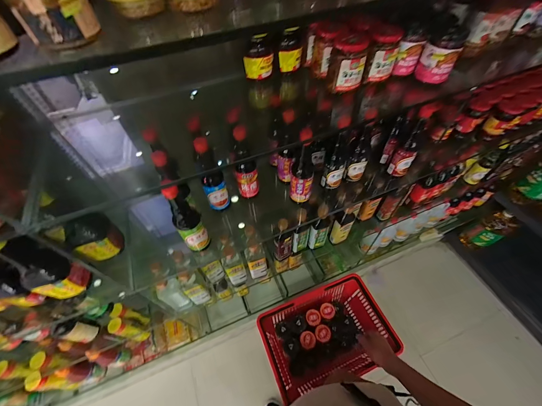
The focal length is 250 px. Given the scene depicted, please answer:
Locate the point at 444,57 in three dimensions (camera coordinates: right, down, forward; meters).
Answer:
(0.347, -0.291, 0.492)

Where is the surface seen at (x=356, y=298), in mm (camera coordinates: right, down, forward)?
(391, 439, 1133)

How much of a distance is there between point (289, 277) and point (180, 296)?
0.80 metres

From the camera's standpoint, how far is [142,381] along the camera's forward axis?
1384 mm

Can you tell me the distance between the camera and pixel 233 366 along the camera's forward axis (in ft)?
4.81

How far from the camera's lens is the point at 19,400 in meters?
0.97

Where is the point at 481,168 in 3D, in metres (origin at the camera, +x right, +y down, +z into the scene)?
(0.958, -0.157, 1.123)

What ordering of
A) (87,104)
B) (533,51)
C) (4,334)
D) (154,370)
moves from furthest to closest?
1. (154,370)
2. (87,104)
3. (4,334)
4. (533,51)

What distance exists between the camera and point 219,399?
4.514ft

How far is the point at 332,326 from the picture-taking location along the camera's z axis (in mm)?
1133

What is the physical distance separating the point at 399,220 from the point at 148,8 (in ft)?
4.15

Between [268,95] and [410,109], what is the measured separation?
0.38 m

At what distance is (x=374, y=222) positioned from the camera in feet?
3.82

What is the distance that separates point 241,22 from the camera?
1.459ft

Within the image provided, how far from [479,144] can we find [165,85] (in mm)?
1200

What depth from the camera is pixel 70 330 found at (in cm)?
76.5

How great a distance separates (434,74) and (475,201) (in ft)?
4.15

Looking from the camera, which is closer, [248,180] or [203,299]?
[248,180]

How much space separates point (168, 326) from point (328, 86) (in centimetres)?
134.6

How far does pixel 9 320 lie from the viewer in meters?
0.74

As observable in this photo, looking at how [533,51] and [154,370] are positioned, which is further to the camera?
[154,370]

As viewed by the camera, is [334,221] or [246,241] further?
[334,221]

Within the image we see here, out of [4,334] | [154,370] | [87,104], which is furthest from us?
[154,370]
